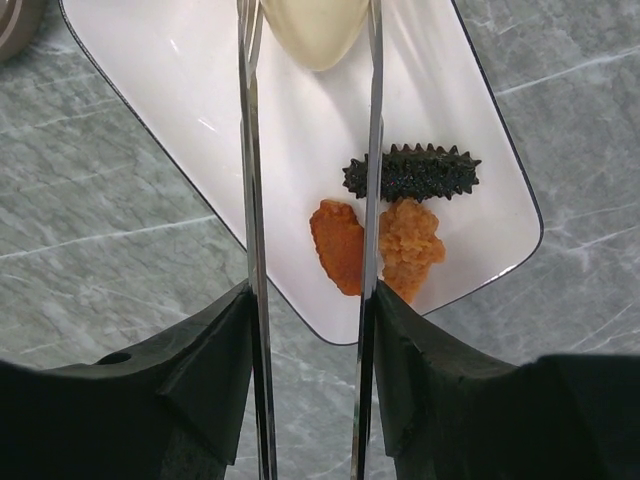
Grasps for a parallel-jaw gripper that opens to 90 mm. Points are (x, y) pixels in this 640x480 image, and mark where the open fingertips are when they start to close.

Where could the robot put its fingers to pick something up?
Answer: [[369, 210], [460, 243]]

